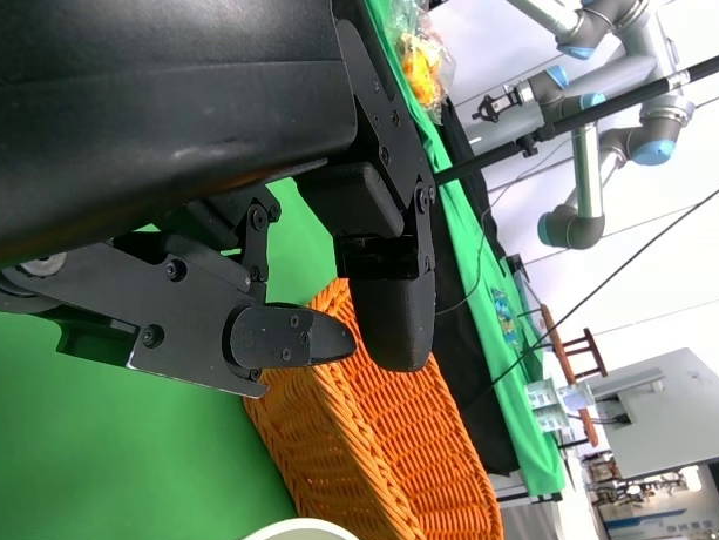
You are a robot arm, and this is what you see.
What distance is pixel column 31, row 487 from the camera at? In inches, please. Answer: 7.0
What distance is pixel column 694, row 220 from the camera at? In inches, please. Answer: 66.1
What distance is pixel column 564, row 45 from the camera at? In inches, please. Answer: 55.9
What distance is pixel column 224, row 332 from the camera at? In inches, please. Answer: 4.7
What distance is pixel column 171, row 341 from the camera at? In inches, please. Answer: 4.1
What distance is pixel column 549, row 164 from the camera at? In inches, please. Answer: 70.2
